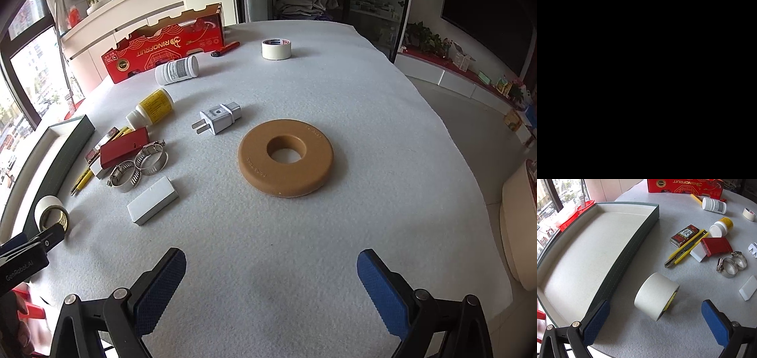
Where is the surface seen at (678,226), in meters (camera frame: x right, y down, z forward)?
(0.067, -0.091, 0.218)

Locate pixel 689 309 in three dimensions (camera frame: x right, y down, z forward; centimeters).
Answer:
(5.5, 5.4, 13.1)

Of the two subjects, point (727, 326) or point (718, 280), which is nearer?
point (727, 326)

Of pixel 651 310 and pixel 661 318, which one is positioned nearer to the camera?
pixel 651 310

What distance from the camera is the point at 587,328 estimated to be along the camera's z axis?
65 millimetres

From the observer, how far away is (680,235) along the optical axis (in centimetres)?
18.8

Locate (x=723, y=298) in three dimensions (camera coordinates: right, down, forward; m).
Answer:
(0.113, 0.045, 0.129)

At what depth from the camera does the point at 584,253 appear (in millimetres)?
198

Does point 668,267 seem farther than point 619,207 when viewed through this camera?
No

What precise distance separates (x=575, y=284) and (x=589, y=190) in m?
1.707

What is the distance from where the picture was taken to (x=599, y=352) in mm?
108

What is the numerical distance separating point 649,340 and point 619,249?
0.156m

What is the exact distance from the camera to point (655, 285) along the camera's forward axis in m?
0.105

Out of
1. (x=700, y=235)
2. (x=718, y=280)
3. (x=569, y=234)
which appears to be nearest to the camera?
(x=718, y=280)

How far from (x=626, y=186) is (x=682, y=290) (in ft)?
4.612

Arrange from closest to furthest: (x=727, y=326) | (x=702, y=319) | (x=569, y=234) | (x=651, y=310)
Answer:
(x=727, y=326) < (x=651, y=310) < (x=702, y=319) < (x=569, y=234)

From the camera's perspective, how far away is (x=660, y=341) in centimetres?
11.3

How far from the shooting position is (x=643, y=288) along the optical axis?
0.344ft

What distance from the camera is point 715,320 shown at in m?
0.070

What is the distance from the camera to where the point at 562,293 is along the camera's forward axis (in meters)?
0.156

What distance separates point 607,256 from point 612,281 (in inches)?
2.59

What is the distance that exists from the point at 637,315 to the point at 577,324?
0.276 feet

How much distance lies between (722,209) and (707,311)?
29.0 cm
